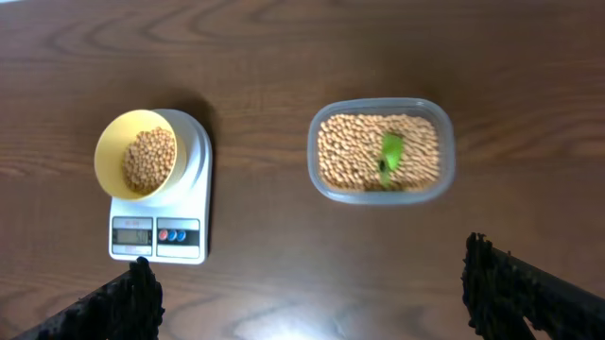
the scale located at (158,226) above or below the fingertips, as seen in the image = above
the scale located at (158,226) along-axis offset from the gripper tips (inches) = 11.4
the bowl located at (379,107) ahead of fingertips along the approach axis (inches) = 11.3
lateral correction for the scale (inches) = 8.0 to the left
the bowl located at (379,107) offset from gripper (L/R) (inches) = 3.6 to the right
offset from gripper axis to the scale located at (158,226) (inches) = 8.0 to the left, then 7.3 down
